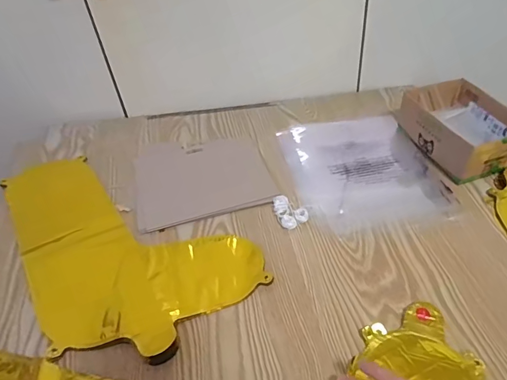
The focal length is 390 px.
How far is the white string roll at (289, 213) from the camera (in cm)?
54.9
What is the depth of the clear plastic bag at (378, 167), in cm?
61.5
